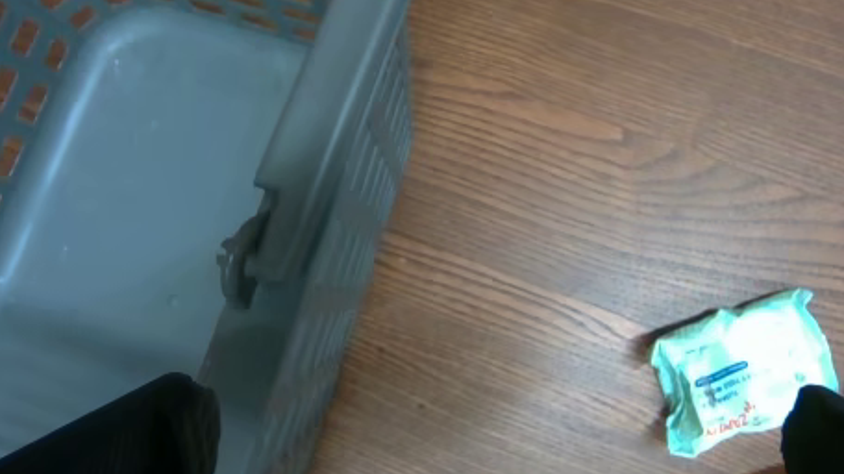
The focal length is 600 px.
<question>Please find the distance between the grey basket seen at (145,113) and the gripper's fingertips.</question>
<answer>389 mm</answer>
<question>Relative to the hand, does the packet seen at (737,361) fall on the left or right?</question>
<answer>Right</answer>
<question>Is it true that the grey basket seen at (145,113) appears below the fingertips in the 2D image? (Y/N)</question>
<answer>N</answer>
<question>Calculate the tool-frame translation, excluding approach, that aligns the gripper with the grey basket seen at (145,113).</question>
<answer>Left by 231 mm, then down by 50 mm</answer>
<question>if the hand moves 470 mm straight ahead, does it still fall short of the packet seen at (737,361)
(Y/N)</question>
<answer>N</answer>
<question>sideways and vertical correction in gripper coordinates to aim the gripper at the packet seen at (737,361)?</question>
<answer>Right by 149 mm, then down by 178 mm</answer>
